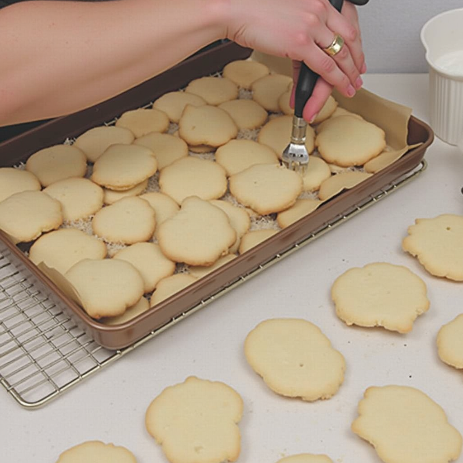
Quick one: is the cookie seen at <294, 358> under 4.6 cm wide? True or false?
False
